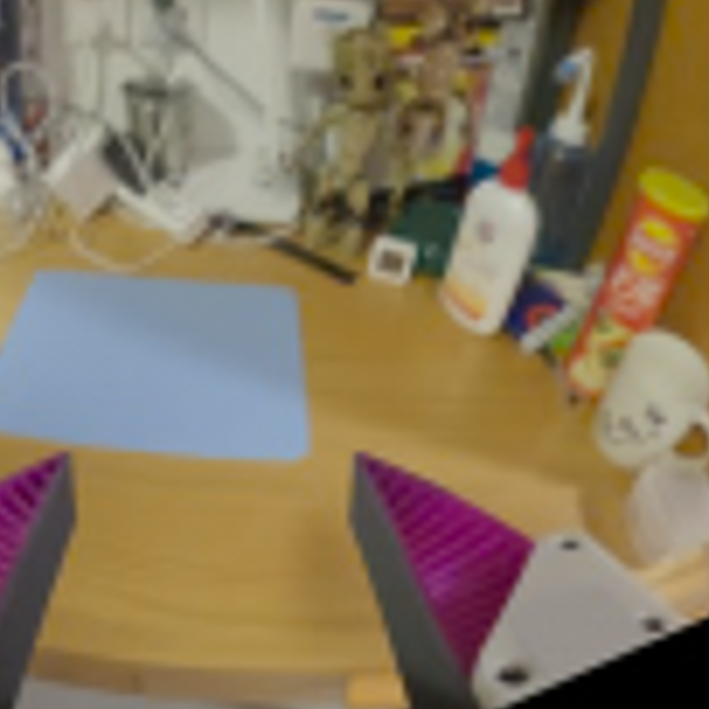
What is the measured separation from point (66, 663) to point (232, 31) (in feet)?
2.244

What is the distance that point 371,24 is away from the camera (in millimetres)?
609

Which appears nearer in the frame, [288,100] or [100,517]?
[100,517]

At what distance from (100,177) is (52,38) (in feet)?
0.688

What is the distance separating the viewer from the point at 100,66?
0.650m

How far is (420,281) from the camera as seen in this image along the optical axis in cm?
66.7

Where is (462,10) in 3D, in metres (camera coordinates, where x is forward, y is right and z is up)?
(0.603, 0.141, 0.373)

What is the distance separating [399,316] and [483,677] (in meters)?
0.544

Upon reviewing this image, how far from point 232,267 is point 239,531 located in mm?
308

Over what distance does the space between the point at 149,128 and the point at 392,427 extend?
1.414ft

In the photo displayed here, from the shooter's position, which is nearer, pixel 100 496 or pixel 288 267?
pixel 100 496

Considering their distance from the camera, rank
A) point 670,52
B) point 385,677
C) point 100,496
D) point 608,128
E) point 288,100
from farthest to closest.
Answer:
point 288,100, point 608,128, point 670,52, point 100,496, point 385,677

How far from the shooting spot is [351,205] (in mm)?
655

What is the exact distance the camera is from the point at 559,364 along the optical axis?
59.0 centimetres

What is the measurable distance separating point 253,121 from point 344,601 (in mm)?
600

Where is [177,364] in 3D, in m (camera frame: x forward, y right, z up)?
(0.509, -0.150, -0.011)

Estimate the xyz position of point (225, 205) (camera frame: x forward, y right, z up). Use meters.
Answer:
(0.681, -0.148, 0.173)

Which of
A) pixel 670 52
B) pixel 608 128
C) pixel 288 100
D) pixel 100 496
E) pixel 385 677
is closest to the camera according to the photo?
pixel 385 677

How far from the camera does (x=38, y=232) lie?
59.8 centimetres

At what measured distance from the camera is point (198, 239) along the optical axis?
0.647 m

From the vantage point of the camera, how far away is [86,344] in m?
0.500

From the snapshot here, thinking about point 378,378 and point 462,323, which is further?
point 462,323

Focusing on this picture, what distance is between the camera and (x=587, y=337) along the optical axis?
545mm
